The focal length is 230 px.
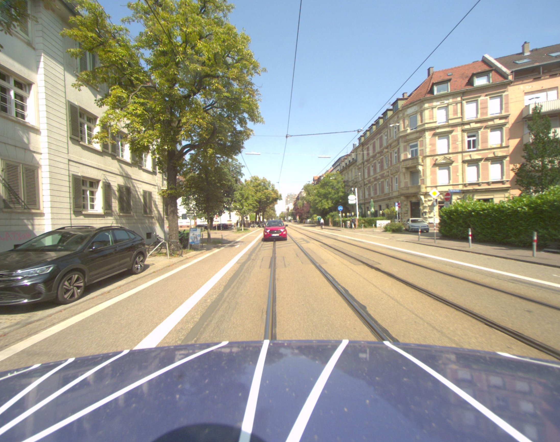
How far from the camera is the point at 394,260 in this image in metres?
9.63

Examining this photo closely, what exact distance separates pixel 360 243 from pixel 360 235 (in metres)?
9.88

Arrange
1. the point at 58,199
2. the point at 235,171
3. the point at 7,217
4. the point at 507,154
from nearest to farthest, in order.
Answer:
the point at 7,217
the point at 58,199
the point at 507,154
the point at 235,171

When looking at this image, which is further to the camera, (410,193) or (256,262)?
(410,193)

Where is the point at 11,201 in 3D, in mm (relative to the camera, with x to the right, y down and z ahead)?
(-9687, -713, 7837)

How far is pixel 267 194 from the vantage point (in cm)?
5239

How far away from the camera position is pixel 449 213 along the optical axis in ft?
49.9

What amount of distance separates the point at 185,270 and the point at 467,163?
107 ft

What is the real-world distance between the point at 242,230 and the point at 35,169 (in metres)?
29.5

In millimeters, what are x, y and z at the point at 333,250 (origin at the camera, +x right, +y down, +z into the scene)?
(2871, 1611, 12953)

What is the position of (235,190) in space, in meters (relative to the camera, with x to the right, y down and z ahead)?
(-8.23, -5.64, 42.21)

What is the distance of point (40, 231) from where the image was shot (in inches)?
344

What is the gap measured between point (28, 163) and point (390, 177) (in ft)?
121

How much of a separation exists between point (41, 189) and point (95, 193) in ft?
9.09

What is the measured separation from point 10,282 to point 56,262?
80 centimetres

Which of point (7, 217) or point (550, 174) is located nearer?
point (7, 217)

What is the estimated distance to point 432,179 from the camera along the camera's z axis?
2900cm

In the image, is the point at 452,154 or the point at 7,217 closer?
the point at 7,217

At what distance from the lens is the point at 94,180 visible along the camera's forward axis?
1136 cm

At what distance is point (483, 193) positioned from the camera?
90.2 ft

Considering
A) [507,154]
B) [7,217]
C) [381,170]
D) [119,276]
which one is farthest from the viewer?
[381,170]

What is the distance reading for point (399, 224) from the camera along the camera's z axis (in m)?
26.8

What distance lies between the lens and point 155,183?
17.3 meters
